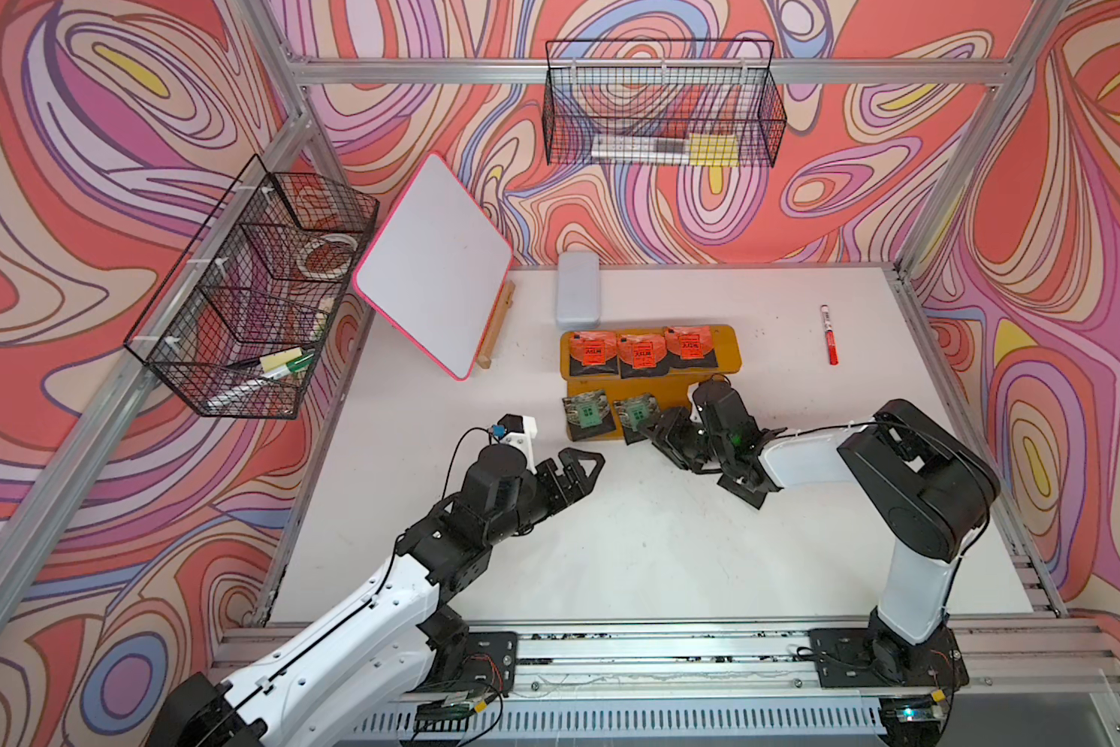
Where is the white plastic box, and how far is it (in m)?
(579, 272), 1.193 m
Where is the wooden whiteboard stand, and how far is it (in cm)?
(498, 328), 105.4 cm
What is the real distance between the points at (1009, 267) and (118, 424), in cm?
126.3
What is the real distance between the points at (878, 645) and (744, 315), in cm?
63.0
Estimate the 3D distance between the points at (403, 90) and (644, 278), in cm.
58.8
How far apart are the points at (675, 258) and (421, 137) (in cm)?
58.0
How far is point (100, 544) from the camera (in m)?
0.597
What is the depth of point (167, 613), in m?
0.678
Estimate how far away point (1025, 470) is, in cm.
91.0
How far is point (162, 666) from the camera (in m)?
0.673
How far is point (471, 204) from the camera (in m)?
1.099
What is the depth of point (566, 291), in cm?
116.1
